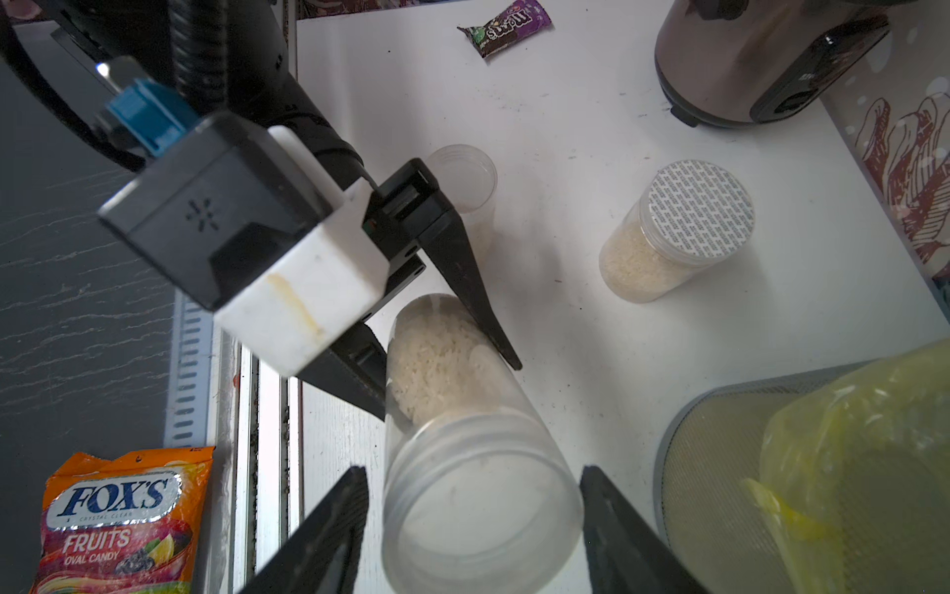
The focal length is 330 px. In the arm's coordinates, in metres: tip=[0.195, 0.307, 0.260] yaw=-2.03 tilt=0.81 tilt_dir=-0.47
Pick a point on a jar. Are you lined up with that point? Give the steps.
Jar: at (688, 223)
Where the gripper would land, going straight down: (469, 439)
Error right in the image ≈ 0.169 m
Error up in the image ≈ 0.155 m
Image right, in the arm's axes = (cos(yaw), sin(yaw)) = (cos(-2.03), sin(-2.03)) = (-0.443, -0.896)
Image up, in the arm's axes = (-sin(yaw), cos(yaw)) = (0.896, -0.443)
Move = error right * image right + error up * image up = 0.169 * (-0.443, -0.896) + 0.155 * (0.896, -0.443) = (0.064, -0.220) m
New position = tip + move = (0.195, 0.307) + (0.064, -0.220) = (0.259, 0.087) m
Distance to move = sqrt(0.064^2 + (-0.220)^2) = 0.229 m
Lined up (within 0.02 m)? 0.229 >= 0.02, so no
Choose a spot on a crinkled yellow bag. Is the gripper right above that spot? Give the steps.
Crinkled yellow bag: at (859, 436)
Where the gripper would land, going straight down: (469, 439)
Error right in the image ≈ 0.178 m
Error up in the image ≈ 0.012 m
Image right, in the arm's axes = (cos(yaw), sin(yaw)) = (cos(-2.03), sin(-2.03)) = (-0.443, -0.896)
Image up, in the arm's axes = (-sin(yaw), cos(yaw)) = (0.896, -0.443)
Move = error right * image right + error up * image up = 0.178 * (-0.443, -0.896) + 0.012 * (0.896, -0.443) = (-0.068, -0.165) m
New position = tip + move = (0.195, 0.307) + (-0.068, -0.165) = (0.127, 0.142) m
Distance to move = sqrt((-0.068)^2 + (-0.165)^2) = 0.178 m
Lined up (within 0.02 m)? 0.178 >= 0.02, so no
